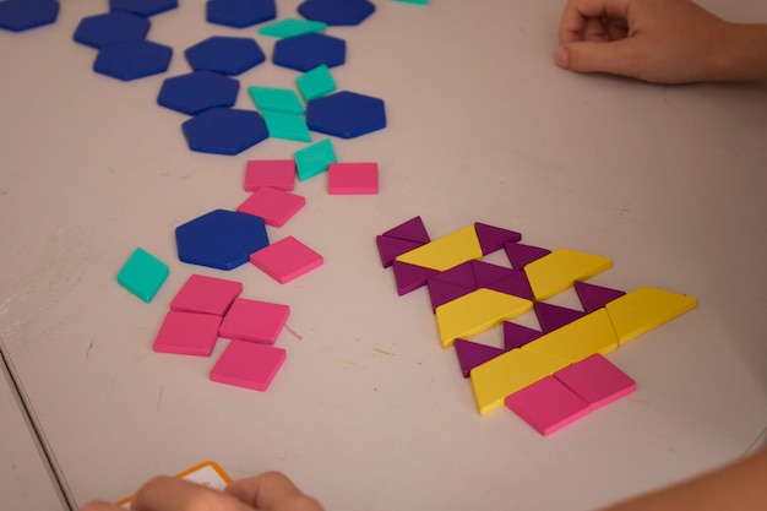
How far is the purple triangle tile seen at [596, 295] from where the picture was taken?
roughly 63.9 cm
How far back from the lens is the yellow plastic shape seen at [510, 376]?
roughly 59.9 cm
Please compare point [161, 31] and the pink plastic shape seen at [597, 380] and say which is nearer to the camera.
the pink plastic shape seen at [597, 380]
